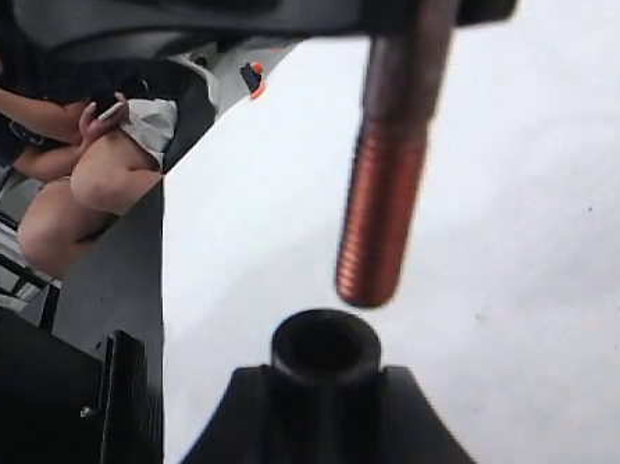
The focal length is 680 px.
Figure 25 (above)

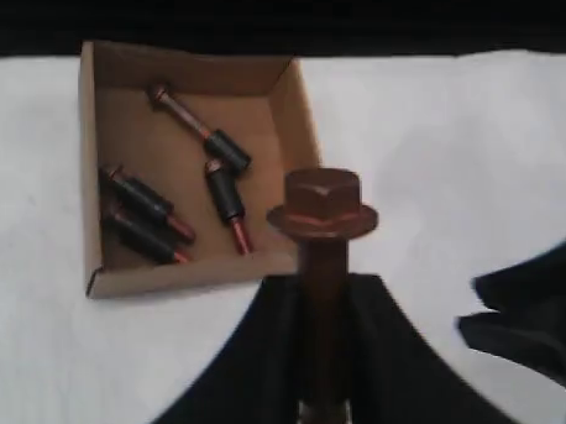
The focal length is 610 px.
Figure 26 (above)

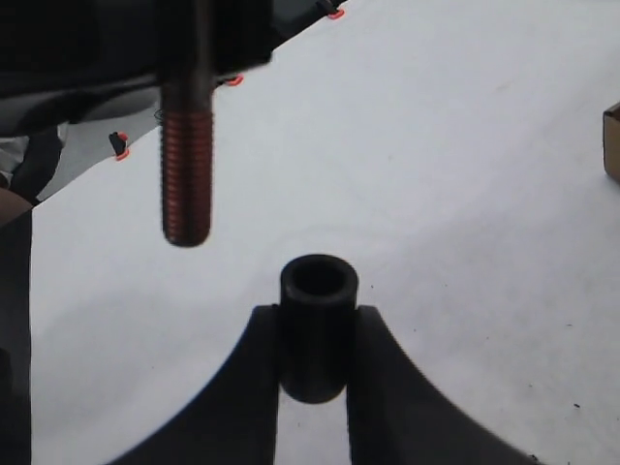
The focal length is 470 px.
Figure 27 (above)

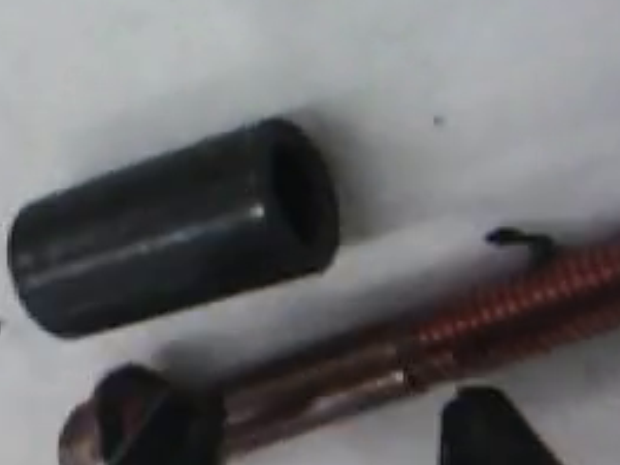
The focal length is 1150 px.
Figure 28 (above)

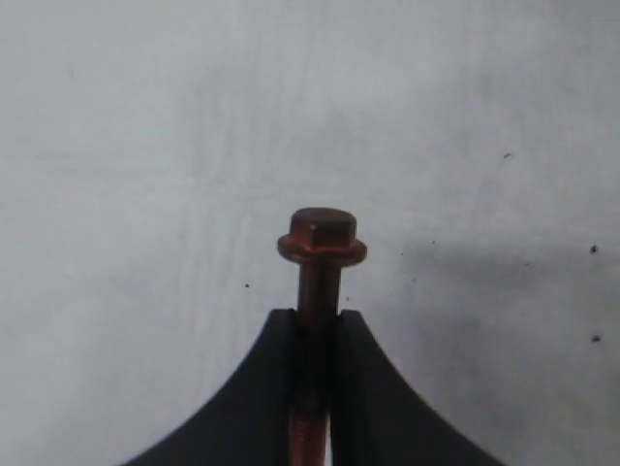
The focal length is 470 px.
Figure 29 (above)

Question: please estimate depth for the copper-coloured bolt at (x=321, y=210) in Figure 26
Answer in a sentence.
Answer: From the lens, the copper-coloured bolt at (x=321, y=210) in Figure 26 is about 4.0 inches away.

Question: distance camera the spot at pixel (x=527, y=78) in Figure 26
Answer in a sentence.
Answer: Measured from the camera, the spot at pixel (x=527, y=78) in Figure 26 is 24.1 inches away.

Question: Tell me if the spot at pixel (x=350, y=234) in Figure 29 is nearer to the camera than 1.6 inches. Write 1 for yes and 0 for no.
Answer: 0

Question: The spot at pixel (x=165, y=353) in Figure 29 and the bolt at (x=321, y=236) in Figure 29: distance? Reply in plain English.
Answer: Straight-line distance, the spot at pixel (x=165, y=353) in Figure 29 to the bolt at (x=321, y=236) in Figure 29: 6.4 inches.

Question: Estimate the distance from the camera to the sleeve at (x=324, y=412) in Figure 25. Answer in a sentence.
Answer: Looking through the camera, the sleeve at (x=324, y=412) in Figure 25 is about 4.1 inches away.

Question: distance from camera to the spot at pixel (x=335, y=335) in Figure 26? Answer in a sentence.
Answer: The spot at pixel (x=335, y=335) in Figure 26 appears at a camera distance of 4.3 inches.

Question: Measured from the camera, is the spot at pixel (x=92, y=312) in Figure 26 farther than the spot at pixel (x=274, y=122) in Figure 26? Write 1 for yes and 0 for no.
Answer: 0

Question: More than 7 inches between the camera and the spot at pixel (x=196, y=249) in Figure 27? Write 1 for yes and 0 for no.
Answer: 1

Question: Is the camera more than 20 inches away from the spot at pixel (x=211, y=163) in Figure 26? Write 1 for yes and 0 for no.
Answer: 0

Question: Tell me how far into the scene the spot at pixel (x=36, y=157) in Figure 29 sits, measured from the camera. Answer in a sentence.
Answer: Relative to the camera, the spot at pixel (x=36, y=157) in Figure 29 sits at a depth of 9.4 inches.

